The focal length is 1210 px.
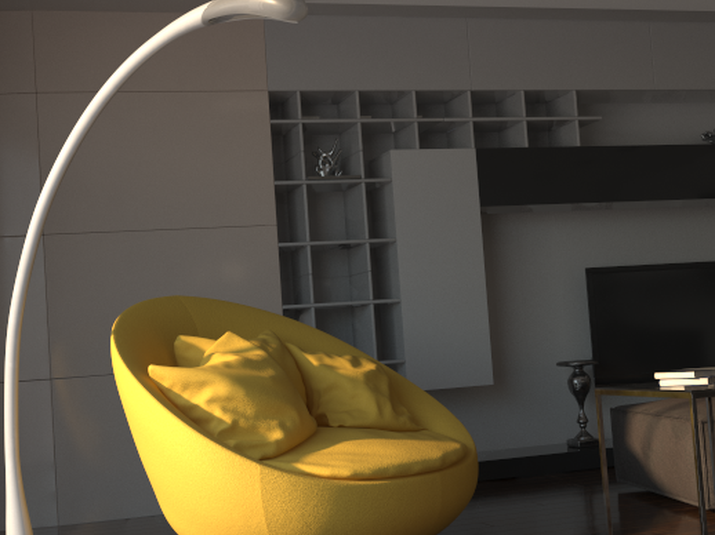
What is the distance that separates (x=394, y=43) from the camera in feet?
21.3

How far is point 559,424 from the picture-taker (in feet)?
23.0

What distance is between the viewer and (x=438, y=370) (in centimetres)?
641

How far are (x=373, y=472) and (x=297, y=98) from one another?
2882 millimetres

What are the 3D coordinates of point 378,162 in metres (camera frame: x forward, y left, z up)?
(6.62, -0.12, 0.58)

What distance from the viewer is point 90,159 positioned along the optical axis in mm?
5964

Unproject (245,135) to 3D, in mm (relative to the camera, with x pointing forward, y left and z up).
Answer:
(6203, 574, 674)

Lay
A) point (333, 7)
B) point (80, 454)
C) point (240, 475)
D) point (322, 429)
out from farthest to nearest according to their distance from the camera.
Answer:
point (333, 7), point (80, 454), point (322, 429), point (240, 475)

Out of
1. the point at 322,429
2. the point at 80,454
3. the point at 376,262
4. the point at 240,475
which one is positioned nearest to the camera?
the point at 240,475

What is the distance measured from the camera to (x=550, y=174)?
6697mm

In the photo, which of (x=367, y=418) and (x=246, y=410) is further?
(x=367, y=418)

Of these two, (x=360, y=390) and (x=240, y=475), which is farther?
(x=360, y=390)

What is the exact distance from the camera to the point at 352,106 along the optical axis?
647 cm

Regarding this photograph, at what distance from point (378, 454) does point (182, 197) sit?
2447mm

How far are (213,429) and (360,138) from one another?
109 inches

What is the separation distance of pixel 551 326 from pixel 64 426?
2.84 meters

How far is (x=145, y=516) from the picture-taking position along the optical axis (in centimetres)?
591

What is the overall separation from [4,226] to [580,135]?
336 cm

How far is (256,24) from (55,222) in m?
1.45

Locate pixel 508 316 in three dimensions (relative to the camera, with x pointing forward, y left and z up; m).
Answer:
(6.98, -0.87, -0.28)

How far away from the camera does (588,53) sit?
683cm

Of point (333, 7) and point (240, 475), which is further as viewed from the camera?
point (333, 7)

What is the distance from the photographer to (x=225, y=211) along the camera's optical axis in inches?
242
